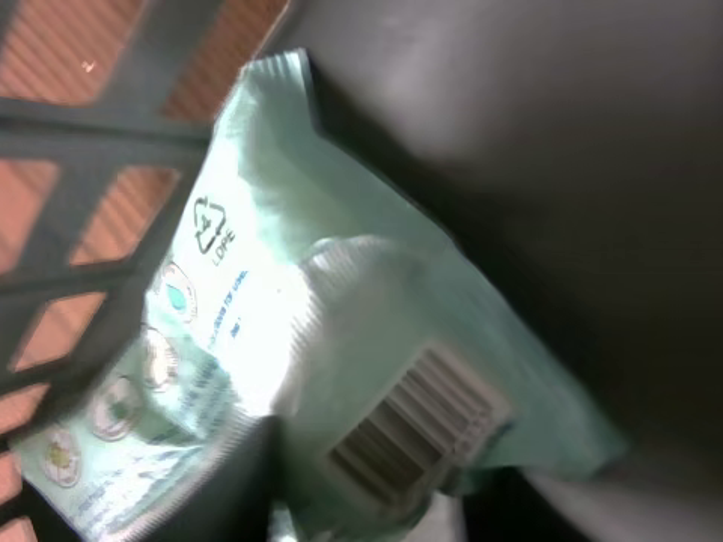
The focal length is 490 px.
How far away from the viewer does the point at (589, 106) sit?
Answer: 9.6 cm
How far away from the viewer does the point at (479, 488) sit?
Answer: 7.1 cm
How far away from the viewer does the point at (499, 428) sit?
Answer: 8.0 cm
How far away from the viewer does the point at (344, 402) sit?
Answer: 8.1 cm
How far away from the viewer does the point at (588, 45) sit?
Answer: 9.4 cm
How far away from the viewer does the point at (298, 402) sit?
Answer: 8.4 cm
